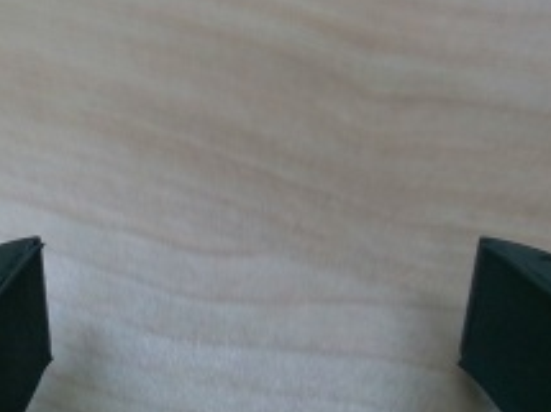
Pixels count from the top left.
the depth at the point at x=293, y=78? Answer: 14.0 cm.
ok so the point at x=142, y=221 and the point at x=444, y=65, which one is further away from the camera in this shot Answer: The point at x=444, y=65 is farther.
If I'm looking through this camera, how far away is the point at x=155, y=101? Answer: Somewhere near 13.4 cm.
